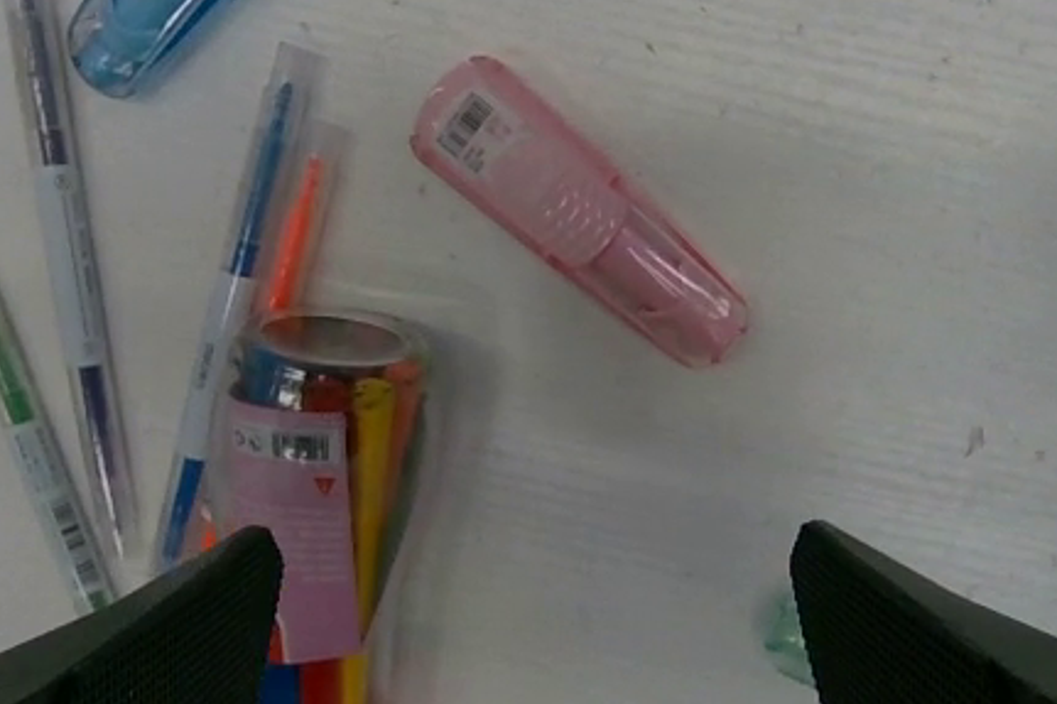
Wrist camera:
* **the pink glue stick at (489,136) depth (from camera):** 203 mm
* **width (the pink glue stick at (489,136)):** 25 mm
